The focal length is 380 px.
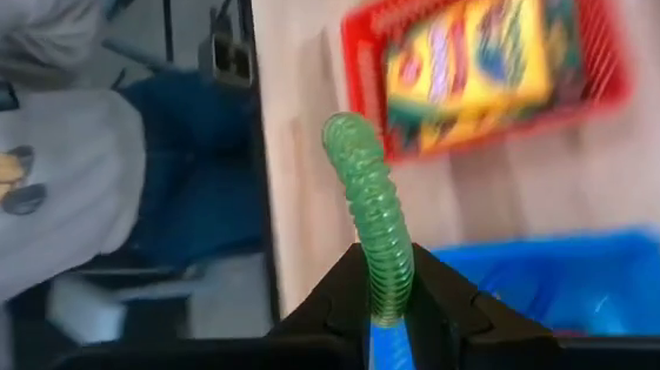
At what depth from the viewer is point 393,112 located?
0.844ft

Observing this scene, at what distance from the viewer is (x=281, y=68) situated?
0.388 meters

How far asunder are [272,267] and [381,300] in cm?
30.2

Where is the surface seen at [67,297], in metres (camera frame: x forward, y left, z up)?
(0.799, 0.532, -0.230)

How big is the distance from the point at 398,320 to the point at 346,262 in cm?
1.9

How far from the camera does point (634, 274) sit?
18.9cm

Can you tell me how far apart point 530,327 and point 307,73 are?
337 mm

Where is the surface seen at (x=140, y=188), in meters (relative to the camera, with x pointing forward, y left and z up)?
(0.785, 0.377, -0.007)

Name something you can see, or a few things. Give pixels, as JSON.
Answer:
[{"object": "green coiled ring", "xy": [370, 203]}]

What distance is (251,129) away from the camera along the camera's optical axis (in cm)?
41.3

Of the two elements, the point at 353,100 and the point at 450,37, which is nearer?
the point at 450,37

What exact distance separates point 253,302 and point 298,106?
1.314 m

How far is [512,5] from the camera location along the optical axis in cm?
21.7

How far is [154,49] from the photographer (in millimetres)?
2209

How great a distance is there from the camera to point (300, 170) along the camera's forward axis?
1.192 ft

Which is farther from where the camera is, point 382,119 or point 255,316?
point 255,316

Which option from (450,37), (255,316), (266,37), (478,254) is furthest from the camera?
(255,316)

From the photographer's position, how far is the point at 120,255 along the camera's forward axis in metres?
0.902
